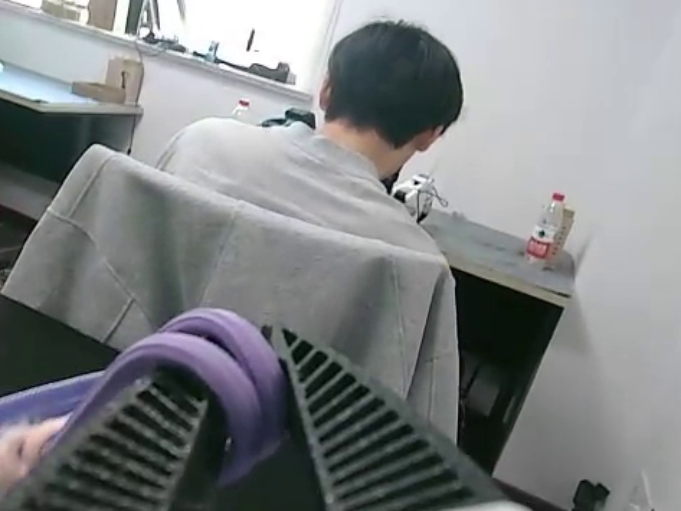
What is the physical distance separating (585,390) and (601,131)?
0.721 metres

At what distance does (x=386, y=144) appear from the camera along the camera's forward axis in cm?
96.4

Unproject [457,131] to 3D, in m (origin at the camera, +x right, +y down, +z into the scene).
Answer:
(0.366, -0.391, 2.061)

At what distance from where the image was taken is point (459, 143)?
2066 mm

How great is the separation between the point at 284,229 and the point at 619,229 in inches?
48.06

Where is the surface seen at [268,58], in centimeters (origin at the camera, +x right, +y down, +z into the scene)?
(-25.4, -69.9, 226.2)

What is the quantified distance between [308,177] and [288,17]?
5.087 feet

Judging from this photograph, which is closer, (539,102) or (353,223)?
(353,223)

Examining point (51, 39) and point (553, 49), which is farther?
point (51, 39)

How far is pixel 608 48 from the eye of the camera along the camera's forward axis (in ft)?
6.083

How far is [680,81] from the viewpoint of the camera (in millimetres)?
1681

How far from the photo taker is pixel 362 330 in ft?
2.852

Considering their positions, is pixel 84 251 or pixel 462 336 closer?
pixel 84 251

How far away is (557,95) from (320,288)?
137.1 cm

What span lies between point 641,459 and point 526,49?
3.750 ft

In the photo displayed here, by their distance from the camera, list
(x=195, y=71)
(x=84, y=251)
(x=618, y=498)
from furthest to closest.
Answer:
(x=195, y=71), (x=618, y=498), (x=84, y=251)

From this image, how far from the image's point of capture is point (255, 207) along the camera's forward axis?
2.698 ft

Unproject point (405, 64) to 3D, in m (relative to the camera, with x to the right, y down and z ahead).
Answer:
(0.093, -0.275, 0.928)

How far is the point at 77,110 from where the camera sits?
7.092 feet

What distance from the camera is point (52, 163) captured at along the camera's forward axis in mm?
2317

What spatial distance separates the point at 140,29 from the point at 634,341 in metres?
1.963

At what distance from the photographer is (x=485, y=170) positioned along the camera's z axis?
6.721ft

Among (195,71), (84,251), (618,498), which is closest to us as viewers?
(84,251)
